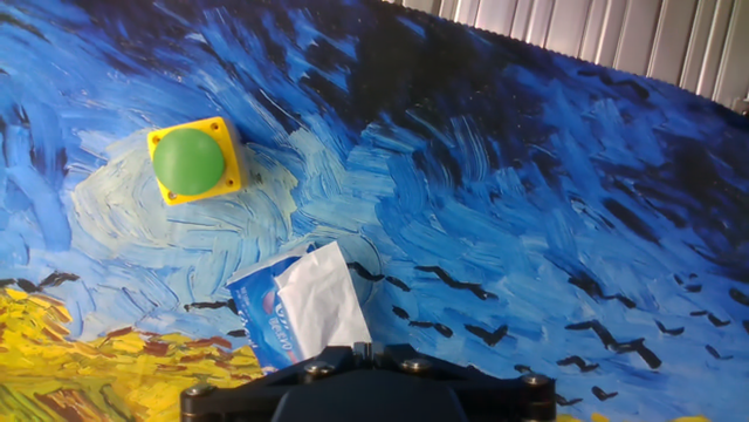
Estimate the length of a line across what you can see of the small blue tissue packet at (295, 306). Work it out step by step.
Real size ≈ 11.1 cm
Edge pixels: (245, 323), (353, 288)
Apparent size = √((353 - 245)² + (323 - 288)²) = 114 px
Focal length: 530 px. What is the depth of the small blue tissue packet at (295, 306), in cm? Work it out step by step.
Distance from the camera = focal length · real size / apparent size = 530 · 11.1 / 114 = 51.6 cm
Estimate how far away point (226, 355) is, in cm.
55.6
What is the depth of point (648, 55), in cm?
56.8
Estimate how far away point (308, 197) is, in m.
0.551
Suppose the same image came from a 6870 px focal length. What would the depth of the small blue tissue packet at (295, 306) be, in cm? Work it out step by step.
Distance from the camera = focal length · real size / apparent size = 6870 · 11.1 / 114 = 668.9 cm
